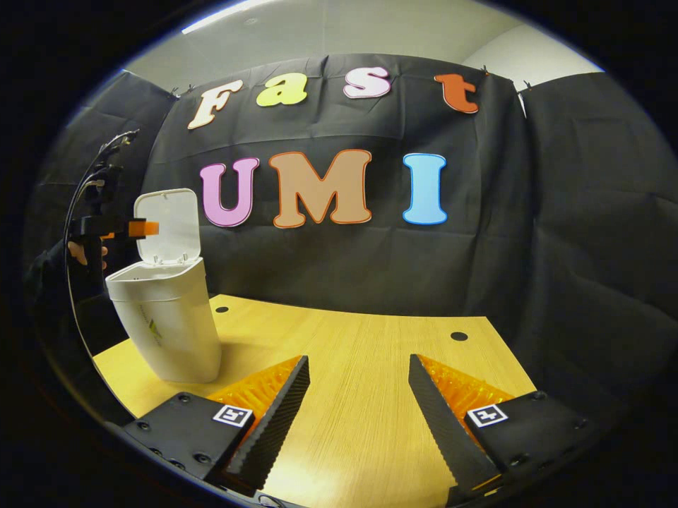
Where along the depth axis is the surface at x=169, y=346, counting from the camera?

~320 mm

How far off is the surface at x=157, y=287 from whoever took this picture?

~297 mm

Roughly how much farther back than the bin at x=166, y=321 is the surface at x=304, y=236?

~503 mm

